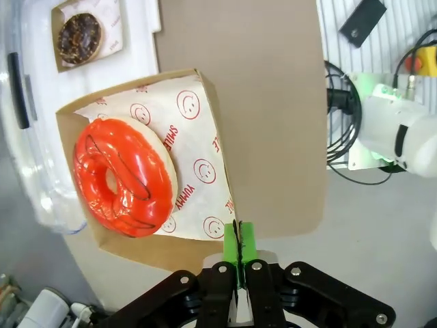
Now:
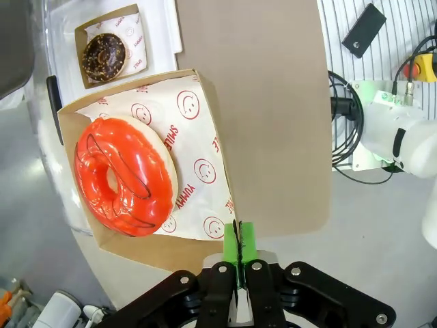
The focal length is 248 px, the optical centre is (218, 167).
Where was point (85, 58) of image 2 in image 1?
[59, 40]
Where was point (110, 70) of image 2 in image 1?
[84, 52]
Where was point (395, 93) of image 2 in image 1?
[396, 86]
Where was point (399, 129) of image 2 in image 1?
[401, 125]
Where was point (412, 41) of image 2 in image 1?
[414, 34]
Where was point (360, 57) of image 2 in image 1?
[359, 46]
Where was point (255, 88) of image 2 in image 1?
[240, 72]
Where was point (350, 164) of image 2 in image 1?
[346, 162]
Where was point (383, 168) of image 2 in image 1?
[381, 168]
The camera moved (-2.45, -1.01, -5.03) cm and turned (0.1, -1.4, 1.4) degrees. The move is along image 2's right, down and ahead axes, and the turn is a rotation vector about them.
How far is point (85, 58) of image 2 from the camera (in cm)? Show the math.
In image 1: (59, 40)
Lens distortion: too large to triangulate
Depth by eye ≈ 39.0 cm
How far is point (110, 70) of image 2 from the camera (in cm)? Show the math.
In image 1: (84, 52)
Lens distortion: too large to triangulate
Depth by eye ≈ 39.9 cm
